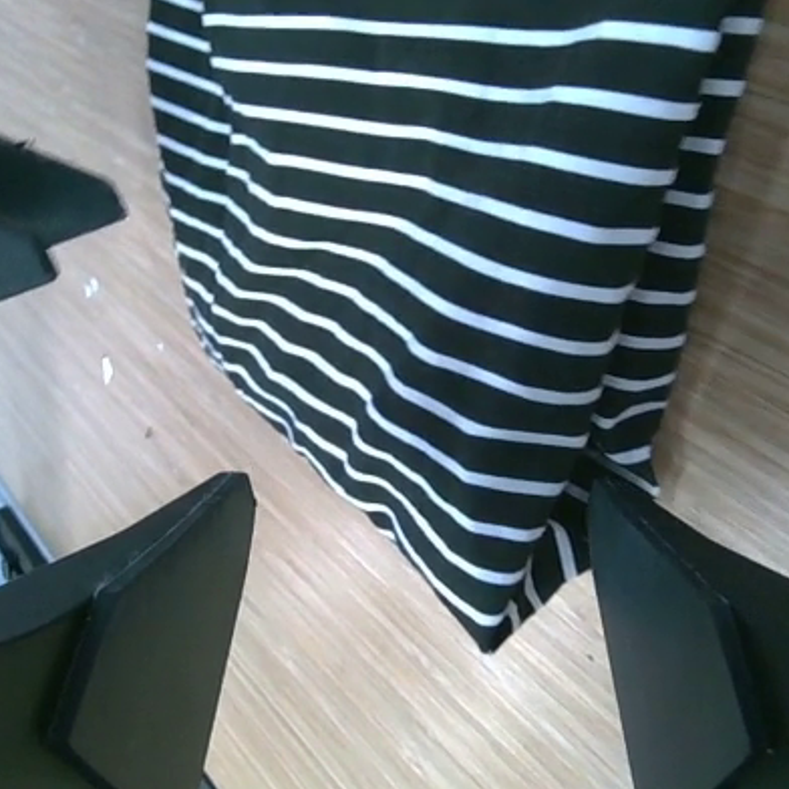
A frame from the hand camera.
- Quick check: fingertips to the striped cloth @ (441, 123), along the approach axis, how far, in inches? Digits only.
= 2
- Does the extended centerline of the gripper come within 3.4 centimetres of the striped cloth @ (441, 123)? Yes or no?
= No.
